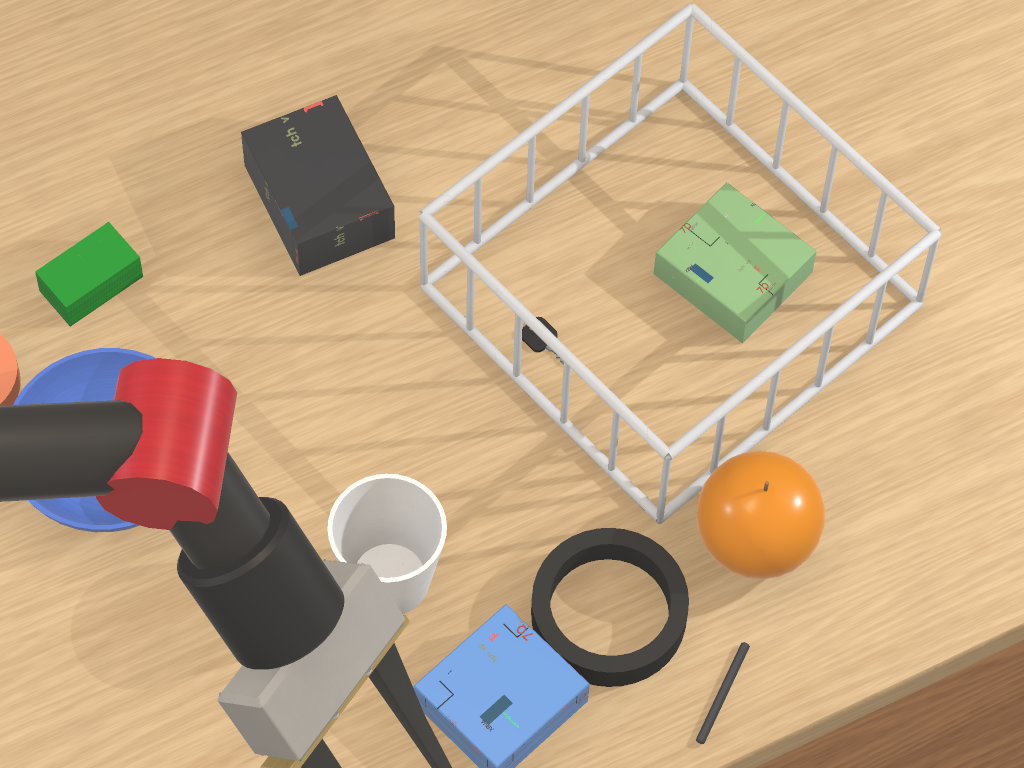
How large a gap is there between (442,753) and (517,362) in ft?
1.04

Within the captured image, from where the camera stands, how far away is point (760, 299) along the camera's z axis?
2.22m

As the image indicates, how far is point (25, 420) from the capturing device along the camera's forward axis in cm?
177.2

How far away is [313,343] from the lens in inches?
88.08

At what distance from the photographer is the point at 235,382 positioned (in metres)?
2.22

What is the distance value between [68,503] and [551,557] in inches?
12.26

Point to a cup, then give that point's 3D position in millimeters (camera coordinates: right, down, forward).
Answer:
(390, 533), at (-77, 95, 2158)

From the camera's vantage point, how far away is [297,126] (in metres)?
2.26

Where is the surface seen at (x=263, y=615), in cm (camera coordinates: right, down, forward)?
(-13.5, 12.6, 184.9)

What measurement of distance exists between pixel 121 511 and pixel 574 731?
412mm

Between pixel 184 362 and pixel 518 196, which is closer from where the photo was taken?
pixel 184 362

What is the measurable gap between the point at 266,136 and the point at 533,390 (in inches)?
9.75

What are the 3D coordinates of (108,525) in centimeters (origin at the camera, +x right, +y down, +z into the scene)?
(-25.3, 8.9, 213.0)

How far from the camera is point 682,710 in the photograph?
212.5cm

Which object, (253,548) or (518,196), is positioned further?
(518,196)

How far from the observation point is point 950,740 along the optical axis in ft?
9.65

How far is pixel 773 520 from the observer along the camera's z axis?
2107 mm

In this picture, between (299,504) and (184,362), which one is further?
(299,504)
